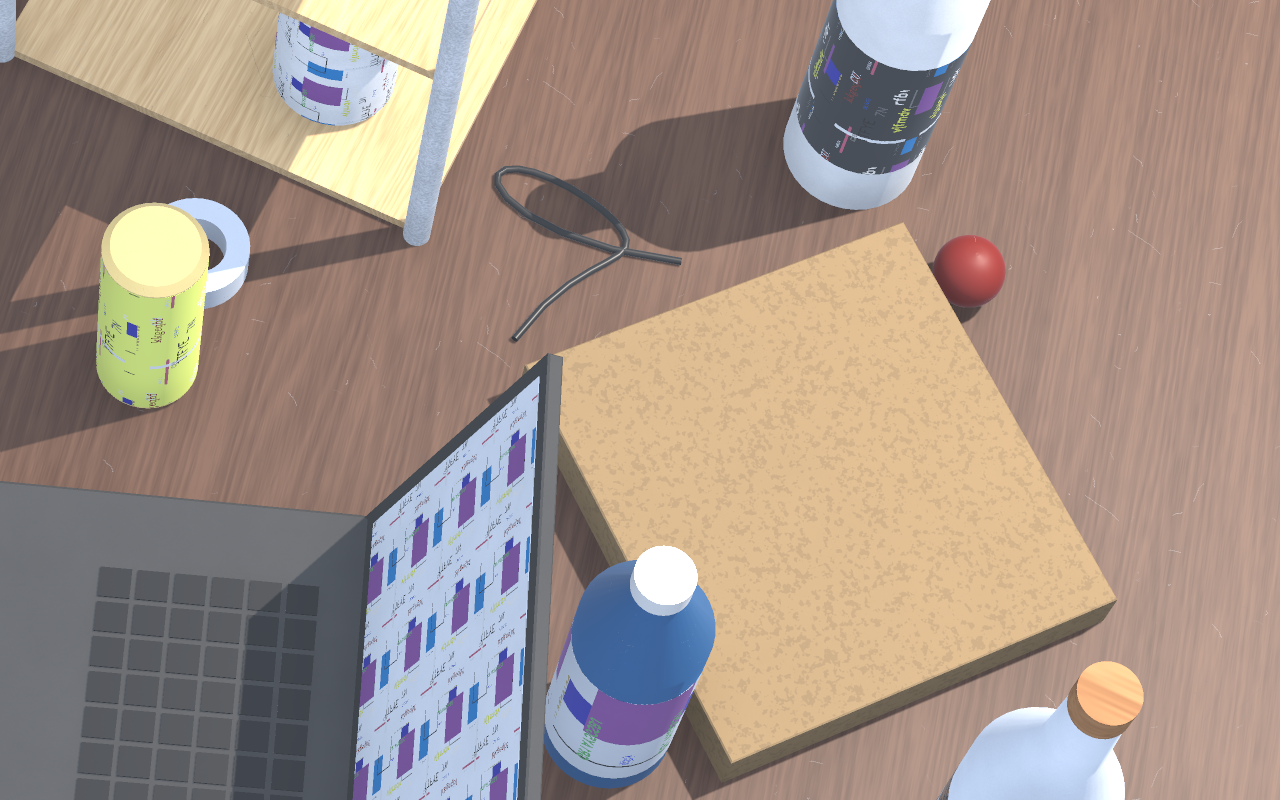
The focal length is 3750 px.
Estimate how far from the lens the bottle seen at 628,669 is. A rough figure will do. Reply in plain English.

Looking through the camera, the bottle seen at 628,669 is about 6 ft away.

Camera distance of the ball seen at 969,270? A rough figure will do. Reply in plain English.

Seen from the camera, the ball seen at 969,270 lies at a depth of 7 ft.

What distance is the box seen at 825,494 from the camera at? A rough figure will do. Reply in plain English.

The distance between the lens and the box seen at 825,494 is 6 ft.

